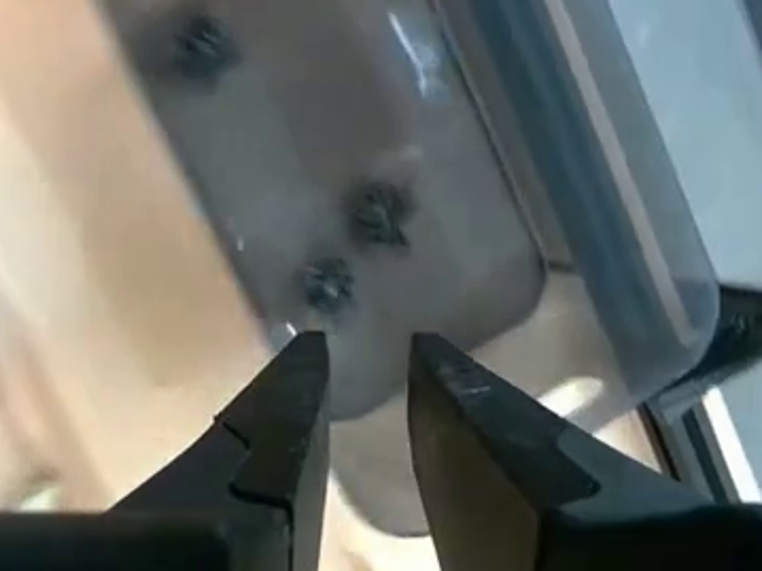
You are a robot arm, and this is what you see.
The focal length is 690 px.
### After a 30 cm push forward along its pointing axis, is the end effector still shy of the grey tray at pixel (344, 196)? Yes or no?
no

